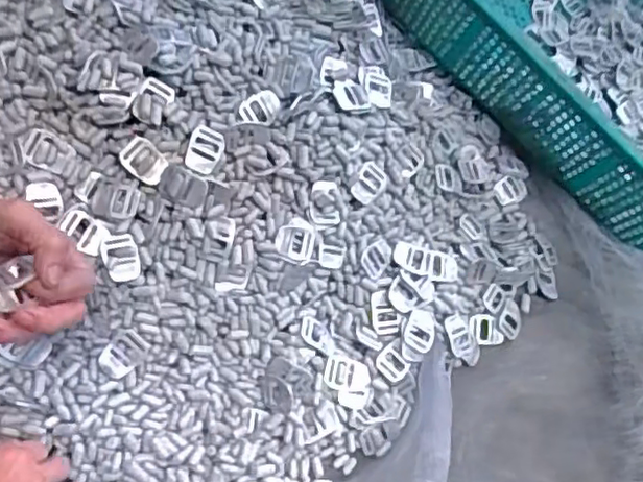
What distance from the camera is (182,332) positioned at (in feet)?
1.835

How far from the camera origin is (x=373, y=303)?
0.623 m

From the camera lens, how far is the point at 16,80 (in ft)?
1.720

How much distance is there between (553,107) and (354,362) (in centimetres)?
35.1

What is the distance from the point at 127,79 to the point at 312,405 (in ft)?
1.020

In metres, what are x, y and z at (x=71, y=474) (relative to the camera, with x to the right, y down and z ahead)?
(-0.191, 0.178, 0.506)

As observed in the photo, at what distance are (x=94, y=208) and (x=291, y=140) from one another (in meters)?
0.181

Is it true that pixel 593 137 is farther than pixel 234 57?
Yes

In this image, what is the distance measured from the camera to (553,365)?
27.19 inches

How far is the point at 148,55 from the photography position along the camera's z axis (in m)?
0.532

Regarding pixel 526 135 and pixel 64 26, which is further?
pixel 526 135

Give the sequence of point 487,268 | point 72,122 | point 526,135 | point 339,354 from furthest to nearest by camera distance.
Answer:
1. point 526,135
2. point 487,268
3. point 339,354
4. point 72,122

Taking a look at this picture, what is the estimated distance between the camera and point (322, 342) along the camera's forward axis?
59.2 cm

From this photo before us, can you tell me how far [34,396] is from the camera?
0.510 meters

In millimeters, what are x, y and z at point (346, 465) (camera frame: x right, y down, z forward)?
(21, 197, 589)

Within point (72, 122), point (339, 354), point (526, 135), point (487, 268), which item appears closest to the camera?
point (72, 122)

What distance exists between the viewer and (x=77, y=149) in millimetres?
539

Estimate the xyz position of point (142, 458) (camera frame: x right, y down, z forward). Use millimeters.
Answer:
(-141, 171, 521)

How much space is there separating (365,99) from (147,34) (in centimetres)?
21.2

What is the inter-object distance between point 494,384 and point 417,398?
9.8 cm

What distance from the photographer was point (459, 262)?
0.681 m

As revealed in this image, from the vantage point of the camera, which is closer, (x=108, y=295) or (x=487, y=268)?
(x=108, y=295)

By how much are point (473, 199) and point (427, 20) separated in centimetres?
21.3
